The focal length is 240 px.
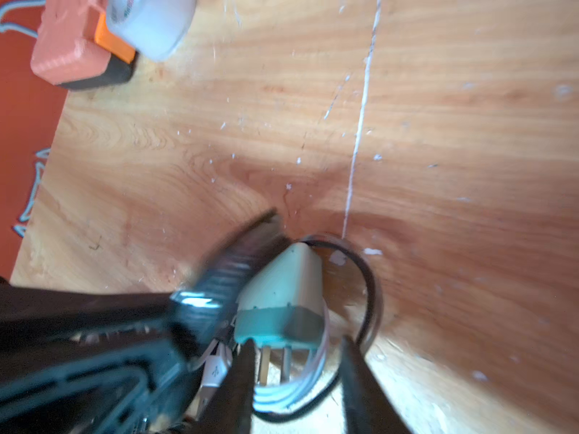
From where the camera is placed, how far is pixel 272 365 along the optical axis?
0.536 ft

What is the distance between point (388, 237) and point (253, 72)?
175 millimetres

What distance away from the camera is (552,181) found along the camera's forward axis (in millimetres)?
103

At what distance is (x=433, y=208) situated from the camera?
0.127 meters

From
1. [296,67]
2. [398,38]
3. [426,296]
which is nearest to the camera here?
[426,296]

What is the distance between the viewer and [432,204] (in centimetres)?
12.7

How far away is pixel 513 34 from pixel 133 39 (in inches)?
13.54

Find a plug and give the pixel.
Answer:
[283,293]

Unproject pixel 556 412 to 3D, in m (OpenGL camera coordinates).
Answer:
(0.107, -0.073, -0.095)

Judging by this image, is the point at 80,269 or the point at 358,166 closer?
the point at 358,166

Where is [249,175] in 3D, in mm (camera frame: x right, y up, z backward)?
(-32, 32, -199)

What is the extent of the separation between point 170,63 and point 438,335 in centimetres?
35.2

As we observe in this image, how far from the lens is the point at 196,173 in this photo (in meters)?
0.234

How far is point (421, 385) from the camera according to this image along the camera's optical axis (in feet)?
0.392

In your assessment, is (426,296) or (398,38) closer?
(426,296)

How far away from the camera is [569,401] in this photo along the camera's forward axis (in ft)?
0.305

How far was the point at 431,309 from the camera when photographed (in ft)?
0.398

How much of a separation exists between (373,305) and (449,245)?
5.0 cm
